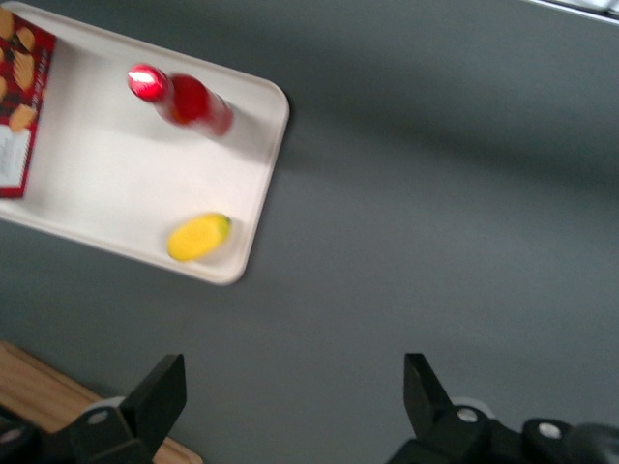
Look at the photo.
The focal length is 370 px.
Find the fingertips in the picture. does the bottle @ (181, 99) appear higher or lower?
higher

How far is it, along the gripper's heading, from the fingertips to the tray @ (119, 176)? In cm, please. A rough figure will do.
34 cm

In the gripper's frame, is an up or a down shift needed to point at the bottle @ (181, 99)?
up

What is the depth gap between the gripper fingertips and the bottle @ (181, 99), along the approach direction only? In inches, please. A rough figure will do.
7 in

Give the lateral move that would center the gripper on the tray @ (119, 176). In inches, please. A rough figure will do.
10 in to the left

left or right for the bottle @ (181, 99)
left

